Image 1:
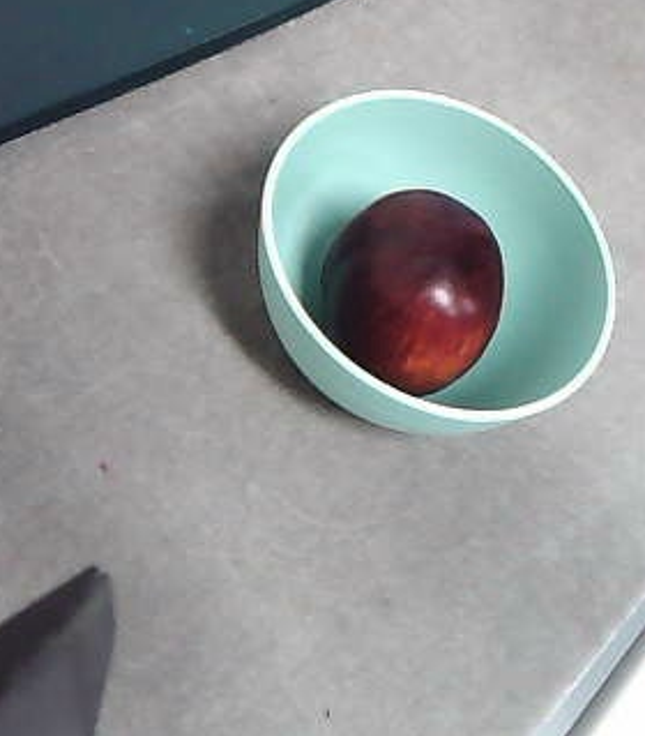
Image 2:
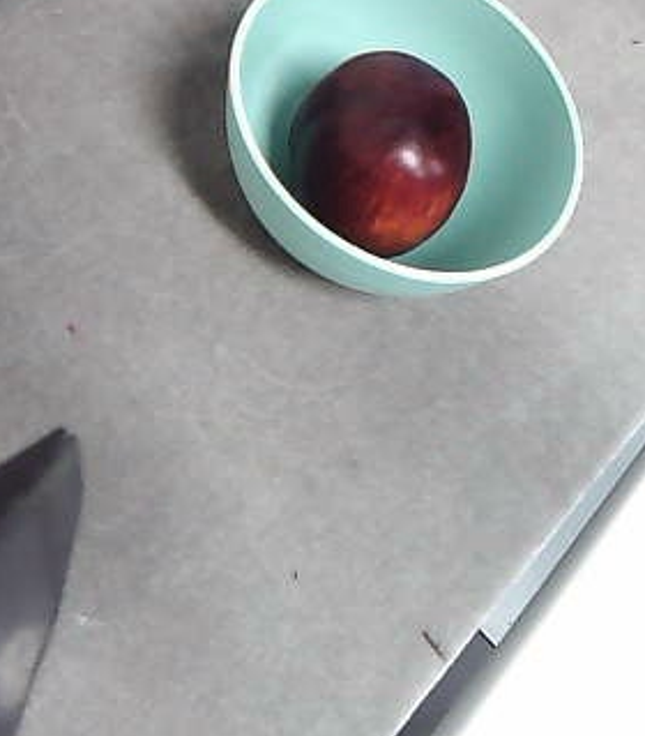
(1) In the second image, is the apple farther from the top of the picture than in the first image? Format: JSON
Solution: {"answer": "no"}
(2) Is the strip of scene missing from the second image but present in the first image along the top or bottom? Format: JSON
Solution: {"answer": "top"}
